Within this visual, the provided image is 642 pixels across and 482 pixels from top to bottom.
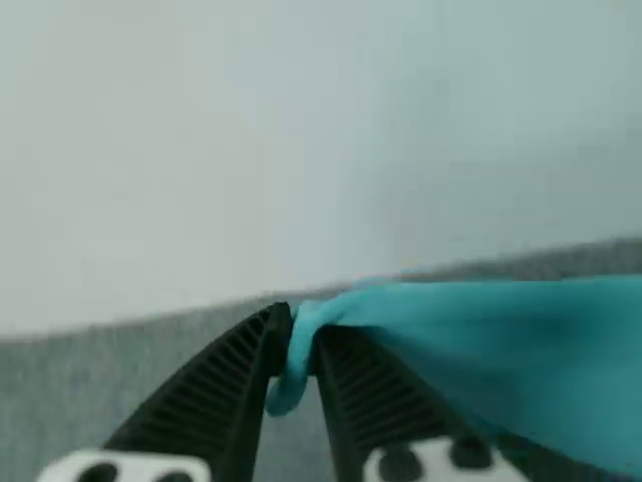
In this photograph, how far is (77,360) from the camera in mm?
436

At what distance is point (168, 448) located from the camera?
0.080 meters

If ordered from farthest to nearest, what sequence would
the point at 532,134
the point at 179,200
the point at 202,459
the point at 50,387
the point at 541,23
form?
the point at 50,387
the point at 179,200
the point at 532,134
the point at 541,23
the point at 202,459

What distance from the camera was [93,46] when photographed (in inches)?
11.59

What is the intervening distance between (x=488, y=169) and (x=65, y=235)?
0.353m

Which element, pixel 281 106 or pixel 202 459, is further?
pixel 281 106

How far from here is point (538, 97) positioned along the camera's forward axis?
0.315 m

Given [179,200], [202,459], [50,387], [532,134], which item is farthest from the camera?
[50,387]

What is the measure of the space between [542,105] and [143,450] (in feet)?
1.082

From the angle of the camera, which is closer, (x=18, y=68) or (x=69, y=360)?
(x=18, y=68)

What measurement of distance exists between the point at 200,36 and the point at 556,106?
9.69 inches

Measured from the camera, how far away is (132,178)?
354 mm

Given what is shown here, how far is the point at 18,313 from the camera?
1.500ft

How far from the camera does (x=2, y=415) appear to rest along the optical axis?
1.344ft

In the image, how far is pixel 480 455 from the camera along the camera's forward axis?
2.96 inches

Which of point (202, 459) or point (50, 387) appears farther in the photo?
point (50, 387)

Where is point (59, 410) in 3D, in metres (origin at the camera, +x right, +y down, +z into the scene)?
(-0.230, 0.149, 0.402)

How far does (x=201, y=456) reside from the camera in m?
0.079

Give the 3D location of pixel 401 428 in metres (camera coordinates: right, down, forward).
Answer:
(0.015, 0.035, 0.085)

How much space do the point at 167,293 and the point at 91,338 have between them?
0.298 feet

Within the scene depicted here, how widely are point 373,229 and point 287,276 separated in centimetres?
9.7

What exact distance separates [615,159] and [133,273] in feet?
1.360

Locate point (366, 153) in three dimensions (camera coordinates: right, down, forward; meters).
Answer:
(0.036, -0.066, 0.340)
